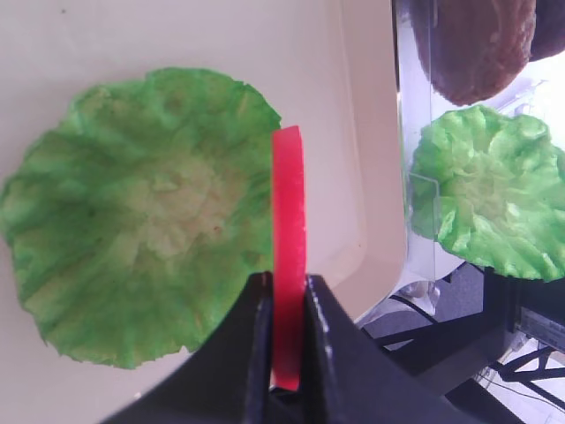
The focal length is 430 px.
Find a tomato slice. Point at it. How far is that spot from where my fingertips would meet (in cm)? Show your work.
Where the fingertips would meet: pixel (287, 292), depth ≈ 12.1 cm
Tomato slice: pixel (289, 214), depth ≈ 10.4 cm
Forward = object depth - fingertip depth = 10.4 - 12.1 = -1.7 cm
Right of the fingertips ≈ 0.0 cm
Down from the fingertips ≈ -2.3 cm
Straight-line distance = √(forward² + right² + down²) = √((-1.7)² + 0.0² + (-2.3)²) = 2.9 cm
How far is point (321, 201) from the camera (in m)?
0.24
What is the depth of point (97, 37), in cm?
15.2
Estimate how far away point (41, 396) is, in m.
0.18
